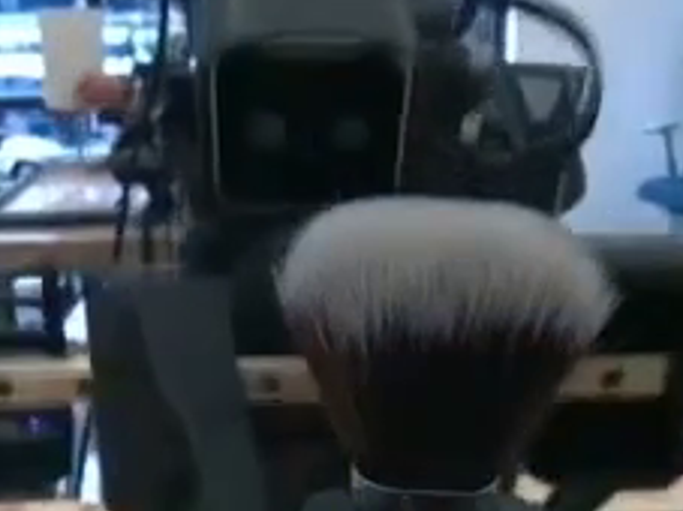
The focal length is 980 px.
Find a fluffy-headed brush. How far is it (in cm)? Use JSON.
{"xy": [446, 296], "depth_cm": 8.9}
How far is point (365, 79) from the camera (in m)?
0.21
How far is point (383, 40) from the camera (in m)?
0.21
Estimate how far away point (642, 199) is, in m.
4.15
